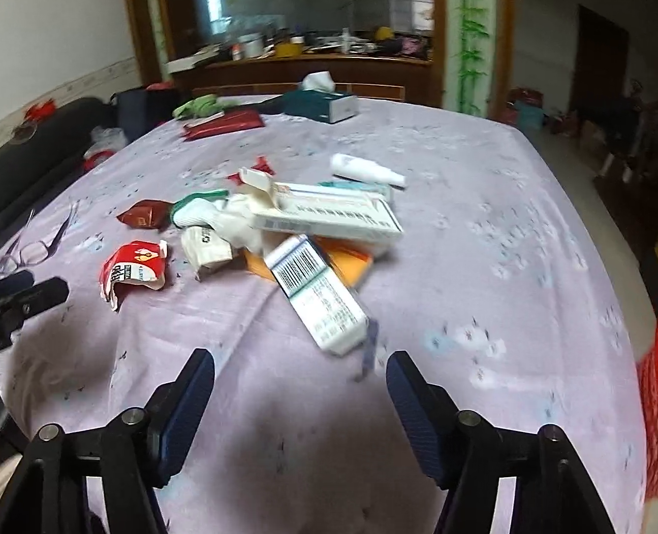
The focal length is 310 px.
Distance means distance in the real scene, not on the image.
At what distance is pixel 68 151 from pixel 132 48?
0.851 m

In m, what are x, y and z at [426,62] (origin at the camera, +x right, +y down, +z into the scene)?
(0.373, -0.744, 0.927)

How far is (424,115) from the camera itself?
646mm

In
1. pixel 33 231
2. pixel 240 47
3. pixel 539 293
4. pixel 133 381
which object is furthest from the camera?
pixel 240 47

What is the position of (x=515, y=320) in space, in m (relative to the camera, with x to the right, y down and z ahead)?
(0.160, 0.044, 0.229)

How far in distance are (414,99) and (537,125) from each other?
11.384ft

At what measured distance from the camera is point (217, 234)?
9.19 inches

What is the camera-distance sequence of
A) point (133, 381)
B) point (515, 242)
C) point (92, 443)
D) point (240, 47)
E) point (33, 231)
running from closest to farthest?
point (92, 443), point (133, 381), point (515, 242), point (33, 231), point (240, 47)

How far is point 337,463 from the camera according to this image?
0.514ft

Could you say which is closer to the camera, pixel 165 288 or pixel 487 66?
pixel 165 288

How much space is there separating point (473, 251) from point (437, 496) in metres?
0.231

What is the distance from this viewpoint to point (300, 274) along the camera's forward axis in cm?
20.3

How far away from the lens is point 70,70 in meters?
0.961

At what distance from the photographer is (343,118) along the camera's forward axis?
0.597m

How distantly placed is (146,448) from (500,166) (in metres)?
0.562

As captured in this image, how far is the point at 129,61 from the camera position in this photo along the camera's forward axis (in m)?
1.288

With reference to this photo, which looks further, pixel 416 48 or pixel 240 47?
pixel 240 47

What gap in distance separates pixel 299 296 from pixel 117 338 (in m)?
0.166

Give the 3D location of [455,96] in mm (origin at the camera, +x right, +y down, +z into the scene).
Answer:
(547, -712, 1097)

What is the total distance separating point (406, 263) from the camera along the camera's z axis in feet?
0.927

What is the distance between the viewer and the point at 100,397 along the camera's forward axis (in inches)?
6.80

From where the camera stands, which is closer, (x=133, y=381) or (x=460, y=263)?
(x=133, y=381)

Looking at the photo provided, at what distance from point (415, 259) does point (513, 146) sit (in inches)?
18.40
